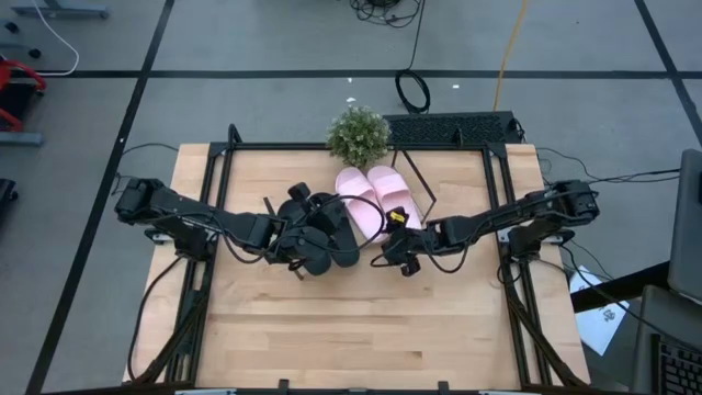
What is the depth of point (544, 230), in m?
0.792
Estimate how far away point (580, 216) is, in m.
0.670
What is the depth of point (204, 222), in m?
0.653
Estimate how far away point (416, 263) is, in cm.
92.4
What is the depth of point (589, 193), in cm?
66.9
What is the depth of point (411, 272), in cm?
91.3
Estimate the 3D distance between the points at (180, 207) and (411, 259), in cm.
57.4
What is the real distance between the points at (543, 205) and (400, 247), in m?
0.297
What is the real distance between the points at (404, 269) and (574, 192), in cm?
42.2
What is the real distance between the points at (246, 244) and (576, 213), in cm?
63.2
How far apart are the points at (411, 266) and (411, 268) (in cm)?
0.6
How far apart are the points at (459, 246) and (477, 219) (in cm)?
7.0
